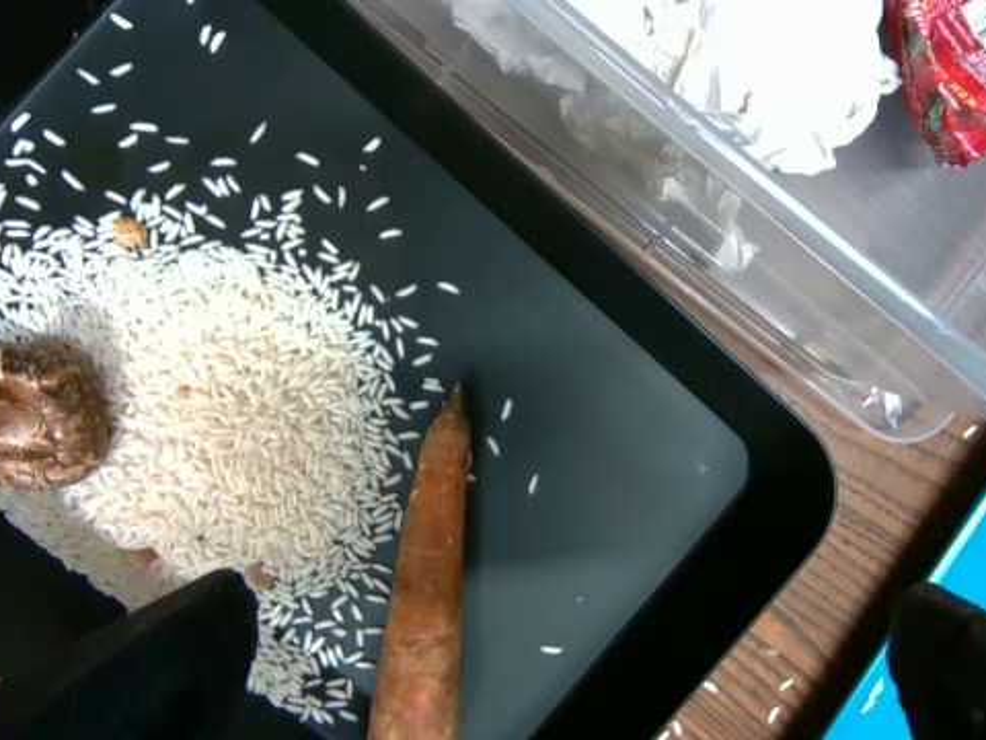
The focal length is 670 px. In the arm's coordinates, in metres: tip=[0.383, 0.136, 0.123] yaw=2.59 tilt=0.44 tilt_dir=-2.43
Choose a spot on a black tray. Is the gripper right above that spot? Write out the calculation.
Black tray: at (629, 564)
Where the gripper would land: (519, 457)
Offset right in the picture ~ 0.038 m
Offset up in the picture ~ -0.037 m
Picture right, in the arm's axes = (cos(yaw), sin(yaw)) = (cos(2.59), sin(2.59)) = (-0.852, 0.524)
Picture up, in the arm's axes = (-sin(yaw), cos(yaw)) = (-0.524, -0.852)
Move = offset right * picture right + offset up * picture up = 0.038 * (-0.852, 0.524) + (-0.037) * (-0.524, -0.852) = (-0.013, 0.051) m
Target = tip + move = (0.383, 0.136) + (-0.013, 0.051) = (0.370, 0.187) m
Distance to move = sqrt((-0.013)**2 + 0.051**2) = 0.053 m
Lined up (within 0.02 m)? 0.053 >= 0.02, so no
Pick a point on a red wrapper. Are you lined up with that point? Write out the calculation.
Red wrapper: at (964, 40)
Where the gripper would land: (519, 457)
Offset right in the picture ~ 0.139 m
Offset up in the picture ~ 0.136 m
Picture right, in the arm's axes = (cos(yaw), sin(yaw)) = (cos(2.59), sin(2.59)) = (-0.852, 0.524)
Picture up, in the arm's axes = (-sin(yaw), cos(yaw)) = (-0.524, -0.852)
Move = offset right * picture right + offset up * picture up = 0.139 * (-0.852, 0.524) + 0.136 * (-0.524, -0.852) = (-0.190, -0.043) m
Target = tip + move = (0.383, 0.136) + (-0.190, -0.043) = (0.193, 0.093) m
Distance to move = sqrt((-0.190)**2 + (-0.043)**2) = 0.195 m
Lined up (within 0.02 m)? 0.195 >= 0.02, so no
